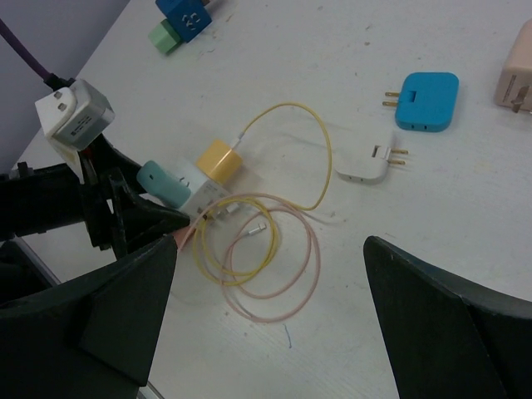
If the image were rotated 90 degrees counterclockwise, would the blue plug at <426, 103> be below or above the teal plug at <158, 182>? Above
If the camera pans left, will the teal plug at <158, 182> drift toward the middle of the frame? Yes
Pulling a blind down over this picture from the top, which disappears first: the blue plug at <426, 103> or the teal plug at <158, 182>? The blue plug
Would a rule saying the gripper must be to the left of the blue plug at <426, 103>, in the camera's view, be satisfied? Yes
